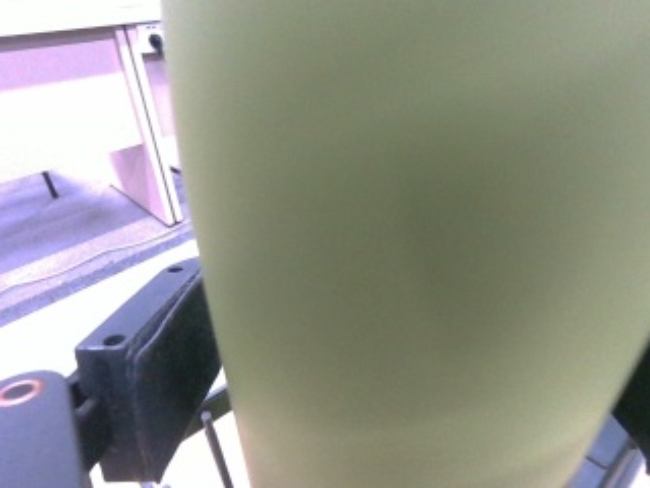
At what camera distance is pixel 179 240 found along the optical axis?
1.649 meters

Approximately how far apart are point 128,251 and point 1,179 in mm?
418

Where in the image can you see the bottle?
(458, 245)

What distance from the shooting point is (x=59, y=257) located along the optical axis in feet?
5.213

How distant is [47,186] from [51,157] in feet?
2.213

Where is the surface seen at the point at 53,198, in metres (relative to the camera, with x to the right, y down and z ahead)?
(-1.156, -0.196, 1.974)

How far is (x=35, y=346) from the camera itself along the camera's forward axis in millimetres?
299

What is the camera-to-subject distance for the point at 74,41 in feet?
4.221

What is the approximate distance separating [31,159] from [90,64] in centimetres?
33.0

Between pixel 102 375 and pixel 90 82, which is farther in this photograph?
pixel 90 82

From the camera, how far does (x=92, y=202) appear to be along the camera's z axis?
1.924 meters

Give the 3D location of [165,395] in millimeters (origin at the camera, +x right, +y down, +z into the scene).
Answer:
(-26, 25, 75)

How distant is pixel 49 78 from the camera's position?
1290mm

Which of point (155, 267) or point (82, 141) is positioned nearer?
point (155, 267)

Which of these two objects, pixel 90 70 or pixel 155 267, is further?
pixel 90 70

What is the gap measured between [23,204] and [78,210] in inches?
10.50

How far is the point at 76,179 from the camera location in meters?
2.109

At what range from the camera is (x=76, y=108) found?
1.369 metres
